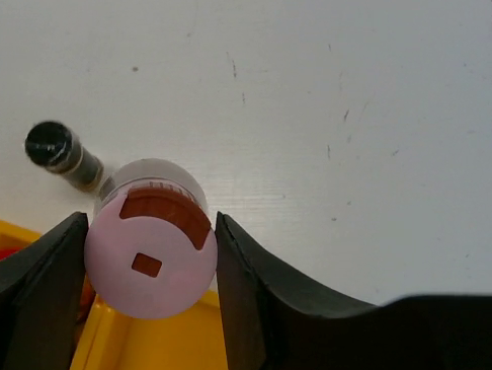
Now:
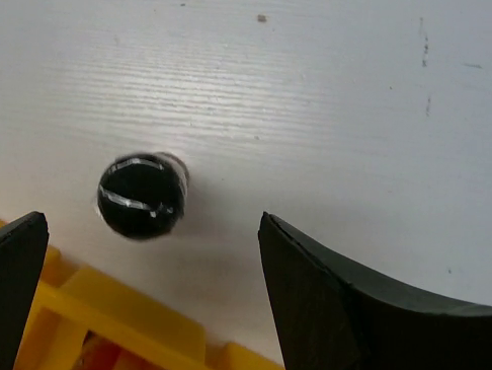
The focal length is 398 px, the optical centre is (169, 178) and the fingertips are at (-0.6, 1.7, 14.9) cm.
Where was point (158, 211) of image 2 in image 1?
[55, 146]
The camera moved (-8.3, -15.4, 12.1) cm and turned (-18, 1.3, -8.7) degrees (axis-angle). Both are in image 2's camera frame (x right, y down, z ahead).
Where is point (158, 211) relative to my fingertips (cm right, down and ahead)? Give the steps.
Match in image 1: (55, 146)
Lens distortion: small
Corrected for the turn = (55, 146) rotated by (18, -1.3, 8.7) degrees = (52, -8)
Disparity in y = -8 - 211 = -219 px
Pixels from centre = -8 - 178 = -186 px
Depth = (focal length * move down - pixels from centre * move ahead) / disparity = (398 * (-15.4) - (-186) * 12.1) / (-219) = (-6129.2 - (-2250.6)) / (-219) = -3878.6 / (-219) = 17.7 cm
Right of the camera = (x - centre x) * depth / focal length = (158 - 169) * 17.7 / 398 = -0.5 cm
Down from the camera = (y - centre y) * depth / focal length = (211 - 178) * 17.7 / 398 = 1.5 cm
From the fingertips = (right, down, depth) - fingertips = (-0.5, 1.5, 17.7) - (-0.6, 1.7, 14.9) = (0.1, -0.2, 2.8) cm
Between the fingers? no
